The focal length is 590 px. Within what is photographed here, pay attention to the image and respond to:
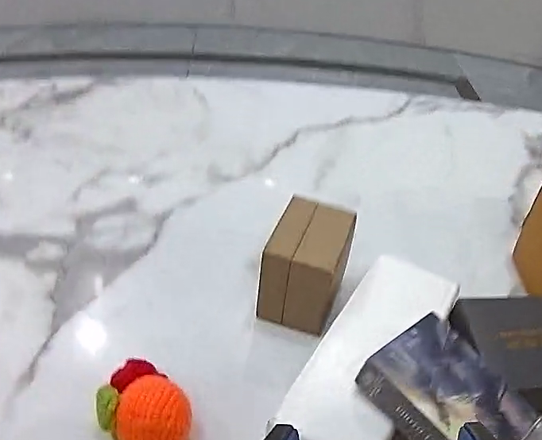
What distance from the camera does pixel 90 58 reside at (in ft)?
4.869

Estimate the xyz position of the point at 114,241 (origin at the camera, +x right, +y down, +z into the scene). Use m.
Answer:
(-0.109, 0.013, 0.404)

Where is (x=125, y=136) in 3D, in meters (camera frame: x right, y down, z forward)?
(-0.127, -0.074, 0.502)

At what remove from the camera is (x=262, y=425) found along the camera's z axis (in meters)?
0.305

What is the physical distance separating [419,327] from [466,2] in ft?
5.203

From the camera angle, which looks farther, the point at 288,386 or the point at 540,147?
the point at 540,147

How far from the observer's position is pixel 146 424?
263 millimetres

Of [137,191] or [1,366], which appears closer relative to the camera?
[1,366]

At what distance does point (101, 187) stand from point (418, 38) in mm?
1475

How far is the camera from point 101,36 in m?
1.589

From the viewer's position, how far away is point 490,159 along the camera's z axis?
1.759 feet

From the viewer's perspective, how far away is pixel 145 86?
572 millimetres

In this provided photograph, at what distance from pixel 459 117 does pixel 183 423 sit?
447 millimetres

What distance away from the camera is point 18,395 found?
0.997 ft

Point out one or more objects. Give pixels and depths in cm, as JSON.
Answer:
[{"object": "marble table", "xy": [65, 210], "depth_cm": 42.5}, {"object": "book", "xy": [447, 389], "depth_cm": 27.0}, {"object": "orange knitted ball", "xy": [149, 413], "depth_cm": 26.5}, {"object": "long white box", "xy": [348, 376], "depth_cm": 30.0}, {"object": "brown cardboard box", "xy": [307, 266], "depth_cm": 32.2}]

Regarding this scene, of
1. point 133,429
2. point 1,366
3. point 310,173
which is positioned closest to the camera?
point 133,429

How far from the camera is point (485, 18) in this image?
1656 millimetres

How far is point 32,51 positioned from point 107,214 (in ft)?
4.254
